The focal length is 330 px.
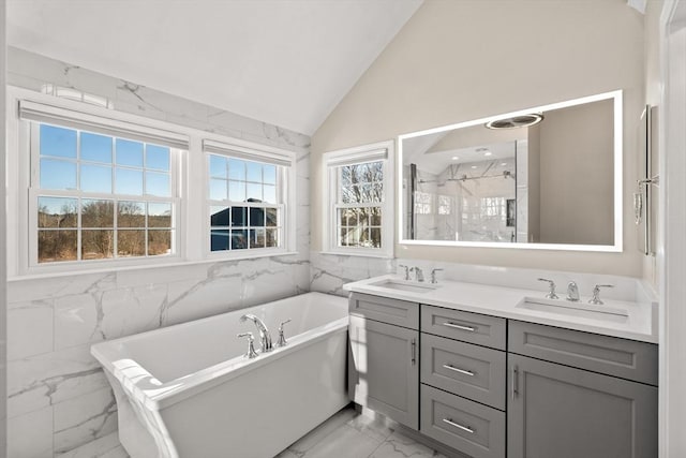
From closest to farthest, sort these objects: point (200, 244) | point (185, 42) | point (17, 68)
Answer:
point (17, 68), point (185, 42), point (200, 244)

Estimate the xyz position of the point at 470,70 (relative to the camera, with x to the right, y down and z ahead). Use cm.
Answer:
(98, -122, 254)

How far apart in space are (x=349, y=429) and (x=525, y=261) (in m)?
1.69

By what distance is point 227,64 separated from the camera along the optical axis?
2.62 m

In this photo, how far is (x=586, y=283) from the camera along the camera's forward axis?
205 centimetres

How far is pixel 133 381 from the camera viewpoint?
5.39 feet

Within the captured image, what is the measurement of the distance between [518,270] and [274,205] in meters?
2.36

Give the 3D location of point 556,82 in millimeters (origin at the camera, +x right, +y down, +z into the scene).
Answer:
(1403, -964, 2170)

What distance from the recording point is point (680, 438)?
3.77ft

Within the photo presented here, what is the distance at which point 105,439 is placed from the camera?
2180mm

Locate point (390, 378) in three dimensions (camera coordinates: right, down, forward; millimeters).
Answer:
(323, 1008, 2236)

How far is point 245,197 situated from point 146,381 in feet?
6.41

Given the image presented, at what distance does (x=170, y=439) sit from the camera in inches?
60.4

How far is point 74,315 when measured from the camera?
83.1 inches

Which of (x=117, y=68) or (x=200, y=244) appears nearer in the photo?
(x=117, y=68)

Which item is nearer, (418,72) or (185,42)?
(185,42)

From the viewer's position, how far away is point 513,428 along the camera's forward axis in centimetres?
173

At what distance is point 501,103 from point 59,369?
3.43 meters

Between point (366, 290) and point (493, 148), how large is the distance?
1.40 m

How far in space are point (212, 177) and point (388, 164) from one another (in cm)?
160

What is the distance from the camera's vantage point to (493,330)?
5.90 feet

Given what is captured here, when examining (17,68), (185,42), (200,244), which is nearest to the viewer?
(17,68)

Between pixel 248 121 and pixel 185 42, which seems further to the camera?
pixel 248 121
